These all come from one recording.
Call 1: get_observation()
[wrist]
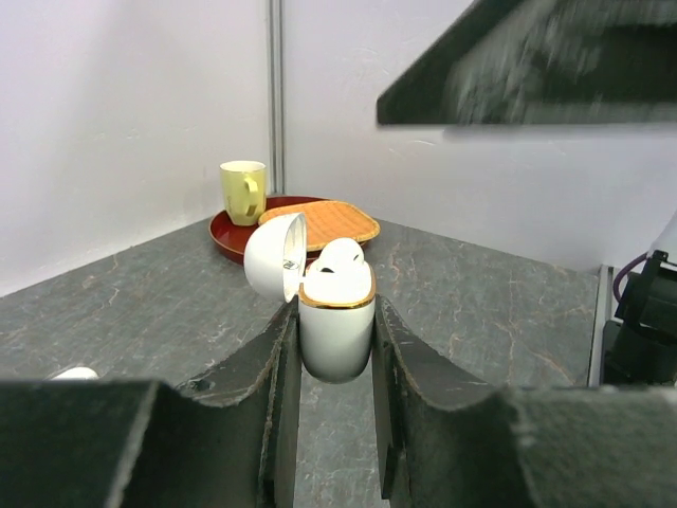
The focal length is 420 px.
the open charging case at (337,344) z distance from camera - 11.4 centimetres
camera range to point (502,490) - 3.5 centimetres
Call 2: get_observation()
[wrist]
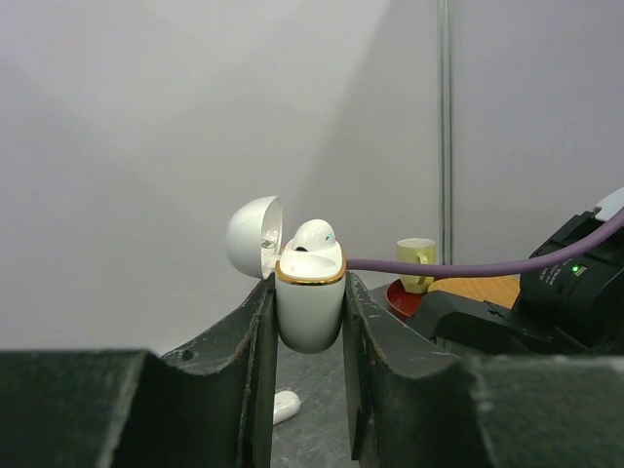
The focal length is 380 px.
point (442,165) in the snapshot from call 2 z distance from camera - 101.8 centimetres
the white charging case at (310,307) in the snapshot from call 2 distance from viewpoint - 11.3 centimetres
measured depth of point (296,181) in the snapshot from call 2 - 80.4 centimetres
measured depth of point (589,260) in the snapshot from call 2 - 21.6 centimetres
